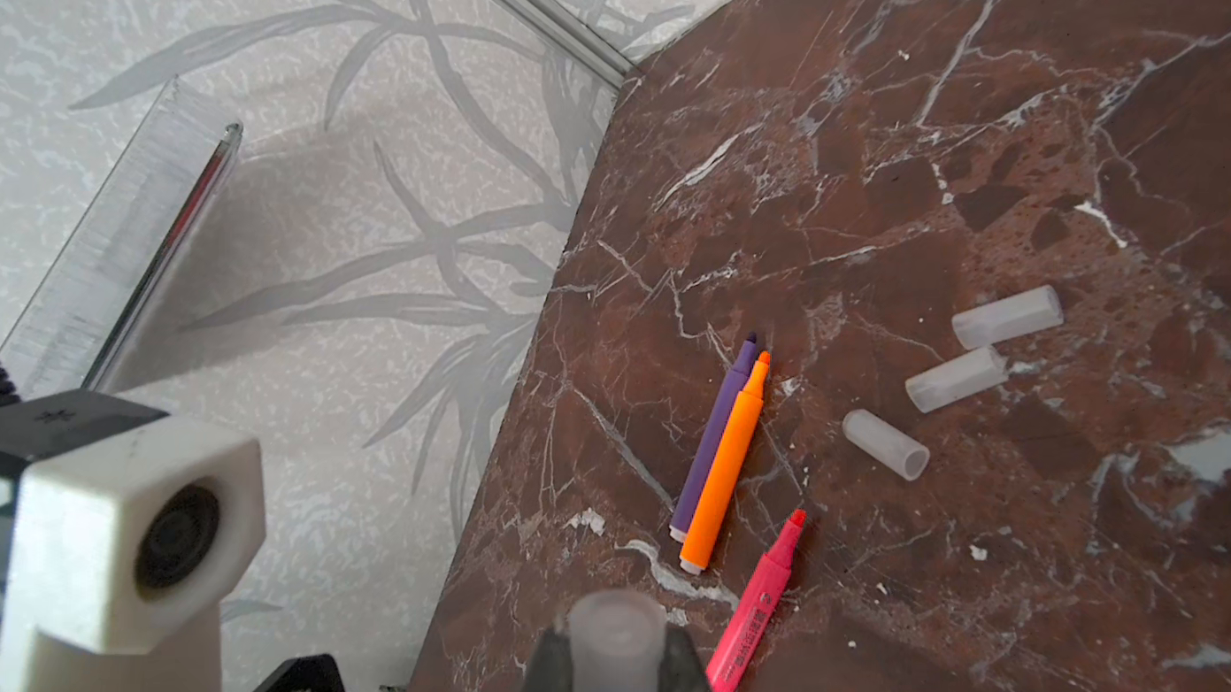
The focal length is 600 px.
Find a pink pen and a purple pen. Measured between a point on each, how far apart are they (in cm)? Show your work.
Pink pen: at (737, 647), depth ≈ 28.9 cm
Purple pen: at (749, 348), depth ≈ 36.3 cm
Gap in the image plane ≈ 13.3 cm
Depth gap = 36.3 − 28.9 = 7.4 cm
Straight-line distance = √(gap in the image plane² + depth gap²) = √(13.3² + 7.4²) = 15.2 cm
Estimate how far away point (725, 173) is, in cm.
47.5
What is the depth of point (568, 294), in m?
0.627
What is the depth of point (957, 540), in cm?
23.8
